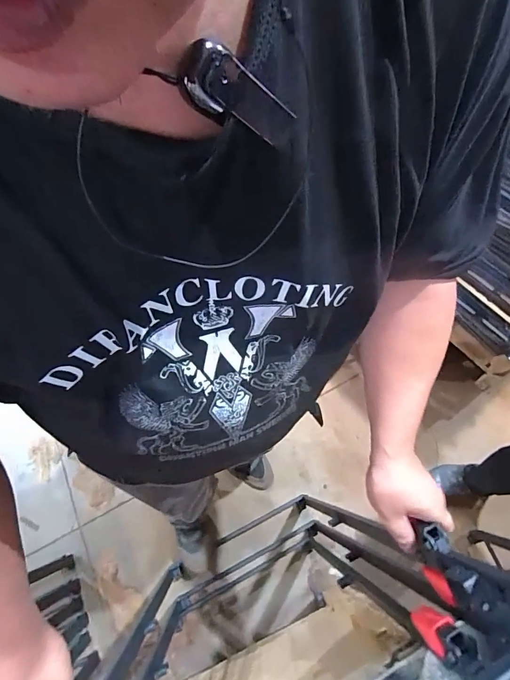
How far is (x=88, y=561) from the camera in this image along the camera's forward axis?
1.231 metres

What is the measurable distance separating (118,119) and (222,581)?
131.3 centimetres

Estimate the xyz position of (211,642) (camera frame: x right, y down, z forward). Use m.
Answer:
(-0.129, 0.911, 1.101)

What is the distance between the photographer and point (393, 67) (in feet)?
0.637

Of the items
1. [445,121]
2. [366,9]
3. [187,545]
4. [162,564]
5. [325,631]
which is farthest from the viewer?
[162,564]

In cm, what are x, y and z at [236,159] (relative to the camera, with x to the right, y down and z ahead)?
(-0.9, -8.6, 17.4)

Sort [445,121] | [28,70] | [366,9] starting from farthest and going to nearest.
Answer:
[445,121]
[366,9]
[28,70]

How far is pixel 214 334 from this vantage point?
0.283 m

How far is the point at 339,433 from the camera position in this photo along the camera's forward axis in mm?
1361

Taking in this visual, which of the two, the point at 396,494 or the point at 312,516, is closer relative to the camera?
the point at 396,494

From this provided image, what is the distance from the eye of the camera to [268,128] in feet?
0.560

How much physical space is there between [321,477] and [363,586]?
0.574 meters

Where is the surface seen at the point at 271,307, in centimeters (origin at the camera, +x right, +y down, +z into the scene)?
(1.2, -2.4, 27.3)

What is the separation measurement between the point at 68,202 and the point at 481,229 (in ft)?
1.202

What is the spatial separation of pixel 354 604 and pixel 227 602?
49.3 cm

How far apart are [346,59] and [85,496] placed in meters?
1.458

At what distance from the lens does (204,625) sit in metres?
1.119

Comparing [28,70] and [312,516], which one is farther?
[312,516]

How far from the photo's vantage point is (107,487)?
127.4 centimetres

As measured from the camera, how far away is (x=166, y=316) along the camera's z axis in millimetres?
253

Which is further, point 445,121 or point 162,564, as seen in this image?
point 162,564

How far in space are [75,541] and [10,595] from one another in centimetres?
105.2

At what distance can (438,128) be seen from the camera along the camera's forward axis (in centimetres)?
21.9
